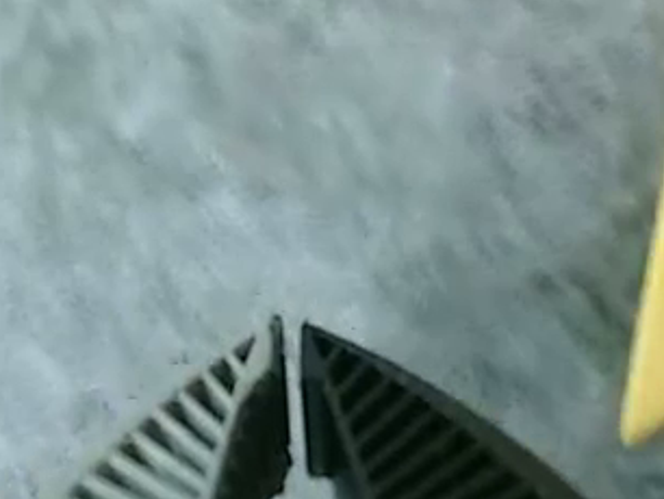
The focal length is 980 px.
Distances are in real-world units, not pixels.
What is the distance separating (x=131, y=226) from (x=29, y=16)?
0.127ft

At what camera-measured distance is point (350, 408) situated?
10.8 centimetres

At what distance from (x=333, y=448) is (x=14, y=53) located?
0.284ft

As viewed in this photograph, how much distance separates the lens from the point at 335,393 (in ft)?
0.36

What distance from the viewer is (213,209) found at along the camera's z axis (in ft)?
0.47

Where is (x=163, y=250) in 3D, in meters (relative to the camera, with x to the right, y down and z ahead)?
(-0.024, 0.000, 0.145)

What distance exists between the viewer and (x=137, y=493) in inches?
3.63

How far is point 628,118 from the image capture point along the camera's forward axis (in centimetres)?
12.8

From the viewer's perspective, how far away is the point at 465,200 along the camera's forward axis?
0.438 feet

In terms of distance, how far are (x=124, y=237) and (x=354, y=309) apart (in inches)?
1.45

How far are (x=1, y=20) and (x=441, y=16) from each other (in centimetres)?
7.1

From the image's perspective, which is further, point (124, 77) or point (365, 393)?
point (124, 77)

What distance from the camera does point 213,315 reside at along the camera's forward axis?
0.14 metres

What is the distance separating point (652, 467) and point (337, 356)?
0.148 ft

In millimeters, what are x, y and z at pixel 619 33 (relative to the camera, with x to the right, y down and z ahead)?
(38, -29, 129)

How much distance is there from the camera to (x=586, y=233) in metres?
0.13

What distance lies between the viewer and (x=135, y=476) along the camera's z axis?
0.306 feet

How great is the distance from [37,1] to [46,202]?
0.03 metres

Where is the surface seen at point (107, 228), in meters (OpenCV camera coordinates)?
(-0.033, -0.003, 0.148)
